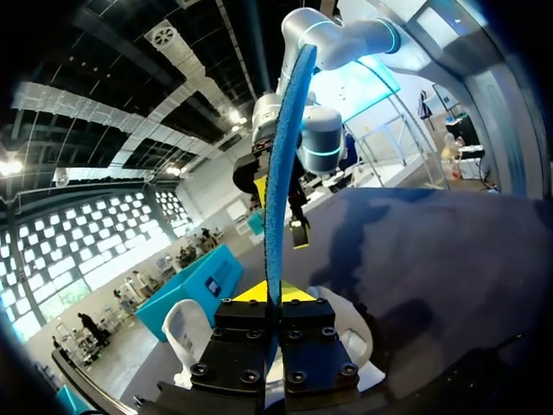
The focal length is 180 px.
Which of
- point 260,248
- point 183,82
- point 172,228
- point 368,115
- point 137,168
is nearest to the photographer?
point 260,248

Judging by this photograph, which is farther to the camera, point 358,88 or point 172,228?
point 172,228

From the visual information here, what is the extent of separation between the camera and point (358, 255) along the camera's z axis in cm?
33.9

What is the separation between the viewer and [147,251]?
6.493 metres

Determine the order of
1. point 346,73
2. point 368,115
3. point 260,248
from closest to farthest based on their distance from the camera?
point 260,248 → point 346,73 → point 368,115

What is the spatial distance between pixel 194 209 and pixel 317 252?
29.445ft

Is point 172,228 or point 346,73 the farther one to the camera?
point 172,228

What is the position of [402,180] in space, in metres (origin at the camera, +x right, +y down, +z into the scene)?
(2.063, -0.513, 2.422)

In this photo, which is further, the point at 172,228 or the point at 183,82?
the point at 172,228

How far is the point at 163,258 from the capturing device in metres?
6.757

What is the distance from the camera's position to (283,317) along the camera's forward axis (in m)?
0.071

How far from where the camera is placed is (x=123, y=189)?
6504 mm

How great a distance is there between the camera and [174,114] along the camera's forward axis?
5243 millimetres

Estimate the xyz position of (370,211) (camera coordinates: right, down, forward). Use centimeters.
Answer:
(28.0, -0.1, 48.7)

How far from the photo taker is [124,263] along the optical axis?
16.924ft

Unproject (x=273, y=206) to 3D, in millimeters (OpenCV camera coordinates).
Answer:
(-1, -2, 76)

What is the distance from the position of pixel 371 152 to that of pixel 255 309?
4441 mm

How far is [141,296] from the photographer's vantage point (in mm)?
4987

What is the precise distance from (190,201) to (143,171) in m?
2.886

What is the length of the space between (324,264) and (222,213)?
8.006 meters

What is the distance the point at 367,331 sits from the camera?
0.374ft

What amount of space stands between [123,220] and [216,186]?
4.778 m

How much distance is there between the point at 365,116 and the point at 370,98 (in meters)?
1.603
